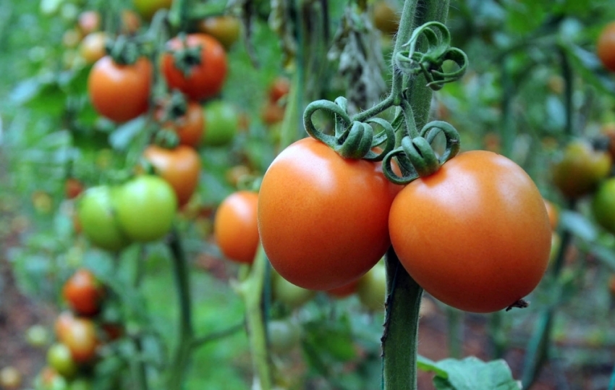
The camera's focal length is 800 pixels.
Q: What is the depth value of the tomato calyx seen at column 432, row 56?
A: 12.8 in.
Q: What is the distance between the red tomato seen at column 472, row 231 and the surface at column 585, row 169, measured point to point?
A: 22.3 in.
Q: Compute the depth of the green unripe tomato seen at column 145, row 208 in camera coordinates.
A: 26.0 in.
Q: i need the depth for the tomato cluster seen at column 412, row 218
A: 12.5 in.
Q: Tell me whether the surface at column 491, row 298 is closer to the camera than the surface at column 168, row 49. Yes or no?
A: Yes.
